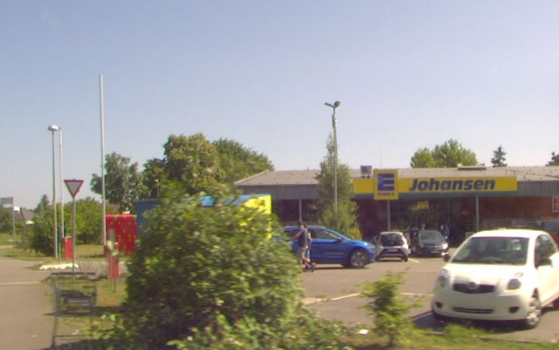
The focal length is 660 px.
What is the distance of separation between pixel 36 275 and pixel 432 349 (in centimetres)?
1676

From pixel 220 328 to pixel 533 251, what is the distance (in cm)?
589

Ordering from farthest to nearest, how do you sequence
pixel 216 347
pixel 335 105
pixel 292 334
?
pixel 335 105, pixel 292 334, pixel 216 347

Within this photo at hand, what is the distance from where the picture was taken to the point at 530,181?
47.2 metres

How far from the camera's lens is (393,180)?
156 ft

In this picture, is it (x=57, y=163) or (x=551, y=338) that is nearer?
(x=551, y=338)

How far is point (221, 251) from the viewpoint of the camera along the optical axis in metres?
8.45

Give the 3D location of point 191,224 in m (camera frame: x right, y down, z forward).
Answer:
(-1.15, 0.63, 8.83)

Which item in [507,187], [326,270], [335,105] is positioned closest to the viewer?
[326,270]

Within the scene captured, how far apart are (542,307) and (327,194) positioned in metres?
28.2

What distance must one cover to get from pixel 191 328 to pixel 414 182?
40.4 meters

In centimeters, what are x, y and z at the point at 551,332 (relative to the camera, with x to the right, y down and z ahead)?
(439, 243, 1026)

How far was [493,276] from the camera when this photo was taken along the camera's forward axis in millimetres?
10422

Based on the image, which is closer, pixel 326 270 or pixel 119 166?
pixel 326 270

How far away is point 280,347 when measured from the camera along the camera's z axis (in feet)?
30.1

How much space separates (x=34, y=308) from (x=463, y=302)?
8887 mm

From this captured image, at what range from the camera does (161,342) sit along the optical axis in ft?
28.1

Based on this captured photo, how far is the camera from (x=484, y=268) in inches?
423

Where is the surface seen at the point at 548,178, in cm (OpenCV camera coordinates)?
(2100, 23, 5072)

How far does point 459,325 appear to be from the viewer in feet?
36.5

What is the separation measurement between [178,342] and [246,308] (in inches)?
49.8

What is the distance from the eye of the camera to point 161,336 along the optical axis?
28.6 ft

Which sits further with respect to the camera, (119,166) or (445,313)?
(119,166)
